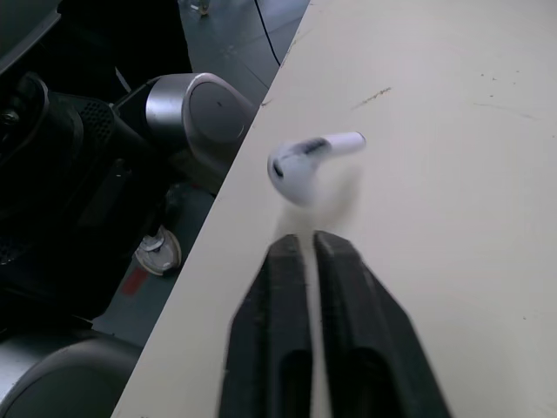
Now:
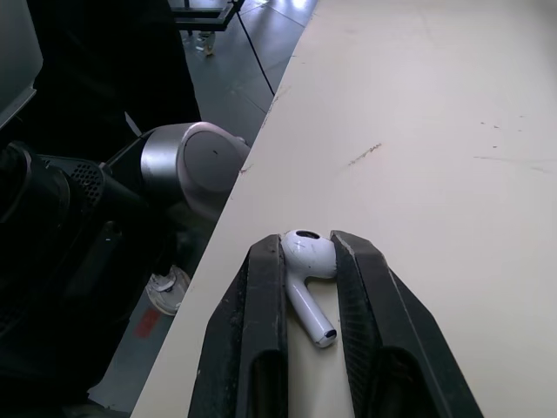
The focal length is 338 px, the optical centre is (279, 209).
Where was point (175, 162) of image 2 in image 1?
[181, 110]
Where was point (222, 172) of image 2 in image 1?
[225, 124]
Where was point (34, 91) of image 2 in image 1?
[58, 15]
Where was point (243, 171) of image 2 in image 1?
[264, 102]
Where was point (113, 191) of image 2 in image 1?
[122, 130]
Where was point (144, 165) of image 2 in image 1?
[149, 111]
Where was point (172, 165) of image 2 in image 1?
[178, 113]
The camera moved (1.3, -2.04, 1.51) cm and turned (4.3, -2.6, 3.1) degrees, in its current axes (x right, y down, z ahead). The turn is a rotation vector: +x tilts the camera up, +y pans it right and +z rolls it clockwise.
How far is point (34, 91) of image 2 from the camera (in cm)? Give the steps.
In image 1: (58, 15)
Lens distortion: small
Without the rotation = (58, 15) rotated by (-4.3, 2.6, -3.1) degrees = (78, 63)
Parallax in x = 78 - 34 = 44 px
Pixels from centre = 78 - 279 = -201 px
Depth = (focal length × move right - pixels from centre × move ahead) / parallax = (338 × 1.3 - (-201) × 1.51) / 44 = (439.4 - (-303.51)) / 44 = 742.91 / 44 = 16.9 cm
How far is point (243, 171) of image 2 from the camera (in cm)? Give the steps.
In image 1: (264, 102)
Lens distortion: small
Without the rotation = (264, 102) rotated by (-4.3, 2.6, -3.1) degrees = (275, 130)
Parallax in y = 130 - 171 = -41 px
Pixels from centre = 130 - 209 = -79 px
Depth = (focal length × move down - pixels from centre × move ahead) / parallax = (338 × (-2.04) - (-79) × 1.51) / (-41) = (-689.52 - (-119.29)) / (-41) = -570.23 / (-41) = 13.9 cm
